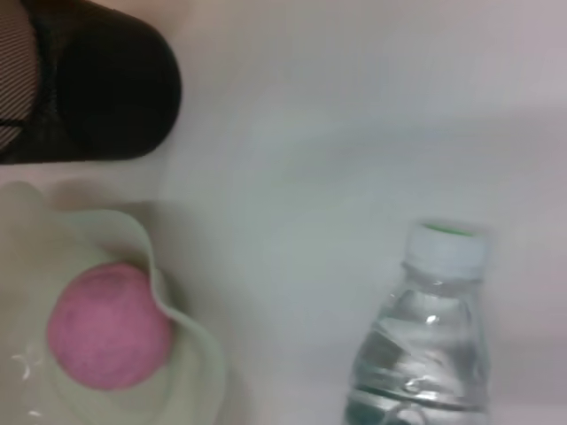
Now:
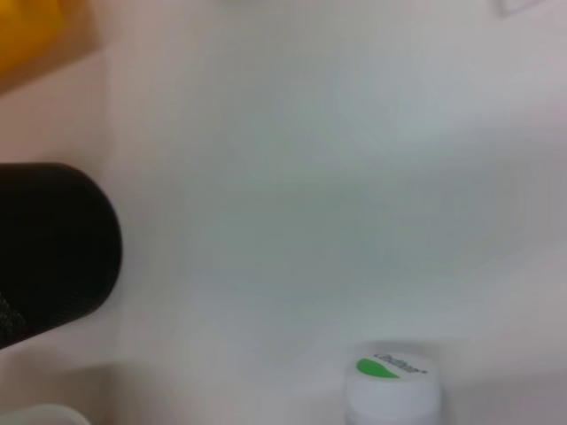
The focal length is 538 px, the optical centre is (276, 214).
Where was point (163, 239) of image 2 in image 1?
[218, 101]
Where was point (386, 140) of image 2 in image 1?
[429, 44]
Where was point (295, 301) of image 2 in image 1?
[322, 170]
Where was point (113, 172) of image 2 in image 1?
[184, 34]
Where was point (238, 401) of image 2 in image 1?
[257, 245]
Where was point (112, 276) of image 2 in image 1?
[168, 125]
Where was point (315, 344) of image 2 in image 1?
[331, 207]
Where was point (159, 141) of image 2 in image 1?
[231, 13]
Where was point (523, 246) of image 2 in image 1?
[518, 149]
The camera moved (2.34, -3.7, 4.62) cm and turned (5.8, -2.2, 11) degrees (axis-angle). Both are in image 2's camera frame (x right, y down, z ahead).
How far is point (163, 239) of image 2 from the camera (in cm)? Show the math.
In image 1: (218, 101)
Lens distortion: small
Corrected for the turn = (218, 101) rotated by (-5.8, 2.2, -11) degrees = (224, 168)
Parallax in y = 168 - 239 = -71 px
Pixels from centre = 168 - 214 = -46 px
Depth = (focal length * move down - pixels from centre * move ahead) / parallax = (538 * (-3.7) - (-46) * 4.62) / (-71) = (-1990.6 - (-212.52)) / (-71) = -1778.08 / (-71) = 25.0 cm
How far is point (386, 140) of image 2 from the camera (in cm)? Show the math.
In image 1: (429, 44)
Lens distortion: small
Corrected for the turn = (429, 44) rotated by (-5.8, 2.2, -11) degrees = (417, 73)
Parallax in y = 73 - 140 = -67 px
Pixels from centre = 73 - 214 = -141 px
Depth = (focal length * move down - pixels from centre * move ahead) / parallax = (538 * (-3.7) - (-141) * 4.62) / (-67) = (-1990.6 - (-651.42)) / (-67) = -1339.18 / (-67) = 20.0 cm
